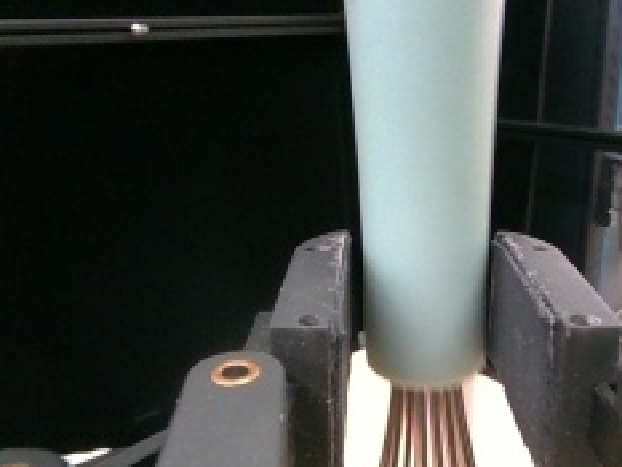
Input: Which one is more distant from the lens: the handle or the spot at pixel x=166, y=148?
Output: The spot at pixel x=166, y=148
